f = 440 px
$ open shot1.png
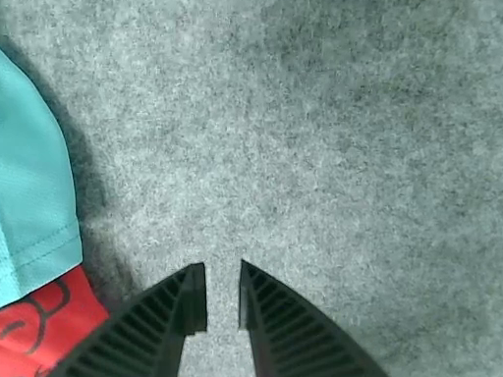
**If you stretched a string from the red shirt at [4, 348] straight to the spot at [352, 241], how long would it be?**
The spot at [352, 241] lies at a distance from the red shirt at [4, 348] of about 17.0 cm.

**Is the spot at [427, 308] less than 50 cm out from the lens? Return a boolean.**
true

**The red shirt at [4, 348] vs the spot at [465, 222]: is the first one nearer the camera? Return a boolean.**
true

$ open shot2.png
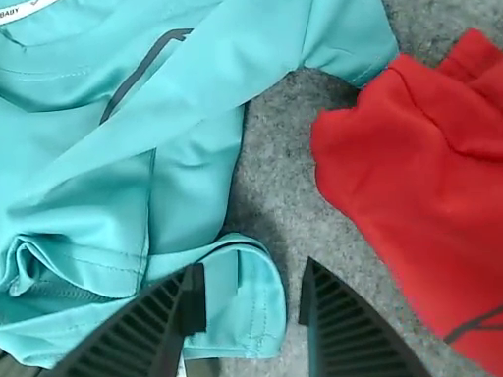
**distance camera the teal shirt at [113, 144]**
Looking through the camera, the teal shirt at [113, 144] is about 20.3 cm away.

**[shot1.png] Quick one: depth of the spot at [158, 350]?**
The range from the camera to the spot at [158, 350] is 9.3 cm.

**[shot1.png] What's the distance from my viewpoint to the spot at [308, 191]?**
The spot at [308, 191] has a depth from the camera of 22.7 cm.

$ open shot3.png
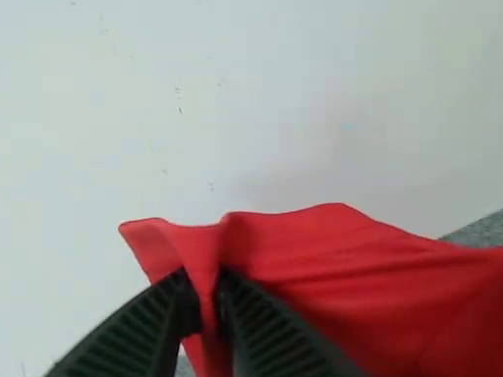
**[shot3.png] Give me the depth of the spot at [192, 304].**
The spot at [192, 304] has a depth from the camera of 12.2 cm.

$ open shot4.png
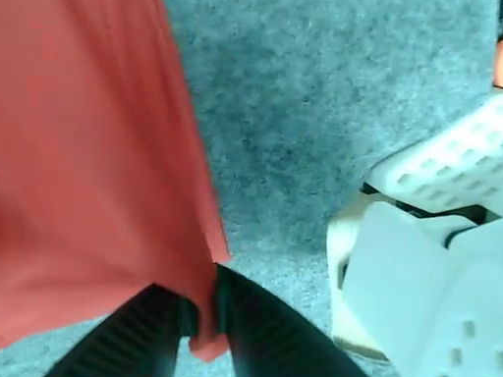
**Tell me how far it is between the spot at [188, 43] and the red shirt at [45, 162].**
As the crow flies, the spot at [188, 43] to the red shirt at [45, 162] is 5.9 cm.

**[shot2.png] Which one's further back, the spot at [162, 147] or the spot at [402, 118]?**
Of the two, the spot at [162, 147] and the spot at [402, 118], the farther is the spot at [162, 147].

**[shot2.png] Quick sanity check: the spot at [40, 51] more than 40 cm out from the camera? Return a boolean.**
false

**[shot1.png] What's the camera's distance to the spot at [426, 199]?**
Seen from the camera, the spot at [426, 199] lies at a depth of 22.9 cm.

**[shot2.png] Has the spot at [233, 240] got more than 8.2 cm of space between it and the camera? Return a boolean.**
true

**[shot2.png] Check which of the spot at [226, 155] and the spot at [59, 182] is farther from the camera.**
Between the spot at [226, 155] and the spot at [59, 182], the object deeper in the scene is the spot at [226, 155].

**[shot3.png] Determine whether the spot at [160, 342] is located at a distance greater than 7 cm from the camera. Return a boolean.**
true

